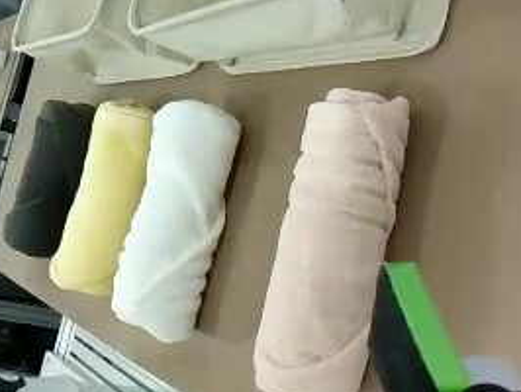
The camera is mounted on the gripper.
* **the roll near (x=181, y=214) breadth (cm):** 8
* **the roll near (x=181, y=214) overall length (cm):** 21
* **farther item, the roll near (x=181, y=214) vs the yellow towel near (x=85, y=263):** yellow towel
